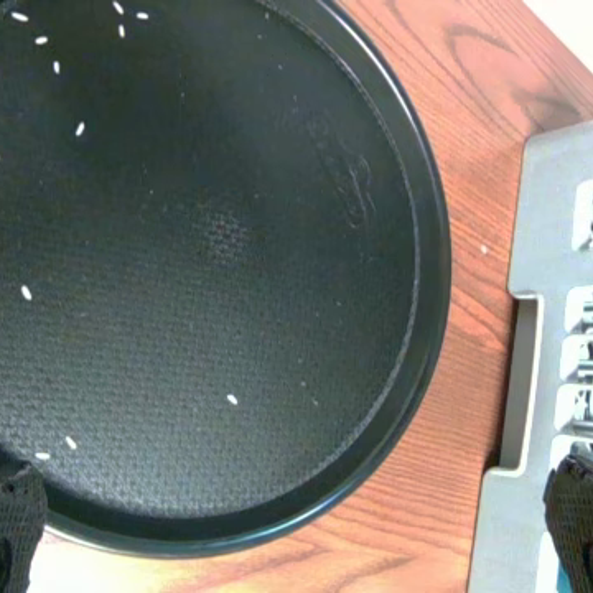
<question>tool tip to the textured round black tray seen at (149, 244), distance please</question>
<answer>23.0 cm</answer>
